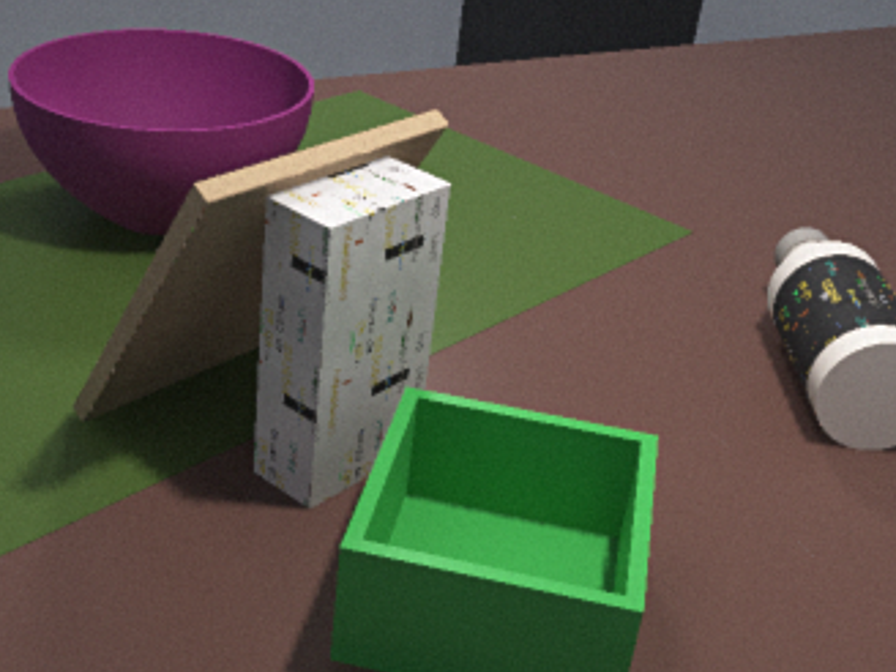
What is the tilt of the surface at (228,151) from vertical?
8 deg
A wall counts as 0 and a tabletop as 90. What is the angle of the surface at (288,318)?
0 deg
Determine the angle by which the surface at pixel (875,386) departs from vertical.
0 deg
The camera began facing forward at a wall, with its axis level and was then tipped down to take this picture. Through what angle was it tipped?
30 deg
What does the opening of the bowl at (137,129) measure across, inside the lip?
15.4 centimetres
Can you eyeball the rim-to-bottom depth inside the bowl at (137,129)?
7.6 centimetres
